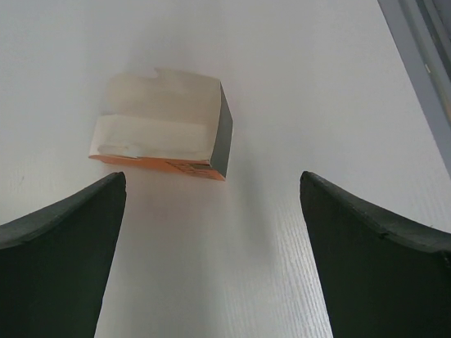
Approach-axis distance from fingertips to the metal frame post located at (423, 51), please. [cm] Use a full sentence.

The metal frame post located at (423, 51) lies ahead of the gripper tips, along the gripper axis, by 20.3 cm.

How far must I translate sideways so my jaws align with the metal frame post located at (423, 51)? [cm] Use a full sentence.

Measured sideways from the fingers, the position of the metal frame post located at (423, 51) is 22.1 cm right.

